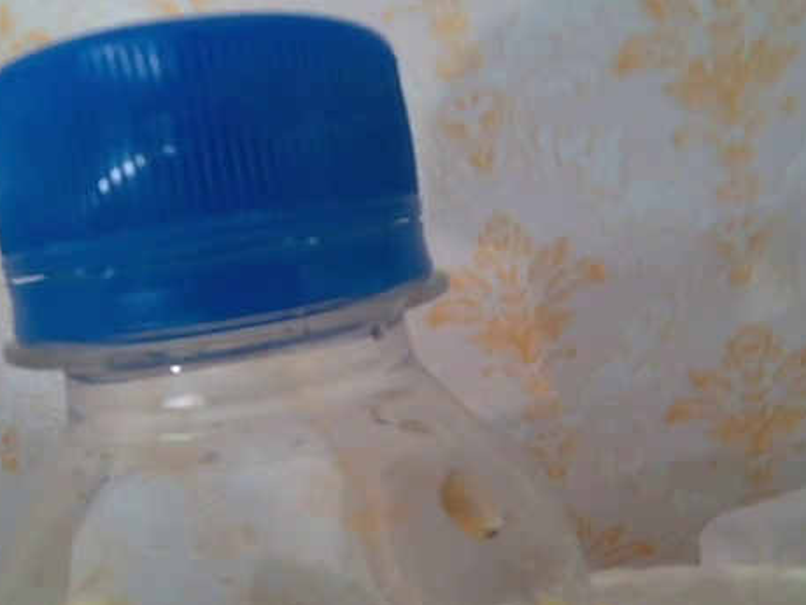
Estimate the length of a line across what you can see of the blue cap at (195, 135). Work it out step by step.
True size ~ 3.2 cm
Opposite edges: (176, 22), (228, 330)
Apparent size = sqrt((228 - 176)**2 + (330 - 22)**2) = 312 px
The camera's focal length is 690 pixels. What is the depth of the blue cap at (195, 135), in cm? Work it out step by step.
Depth = focal length * true size / apparent size = 690 * 3.2 / 312 = 7.1 cm
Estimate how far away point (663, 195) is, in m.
0.213
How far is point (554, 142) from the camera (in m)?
0.208
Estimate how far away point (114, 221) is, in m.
0.071
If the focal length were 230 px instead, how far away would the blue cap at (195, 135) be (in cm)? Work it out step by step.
Depth = focal length * true size / apparent size = 230 * 3.2 / 312 = 2.4 cm
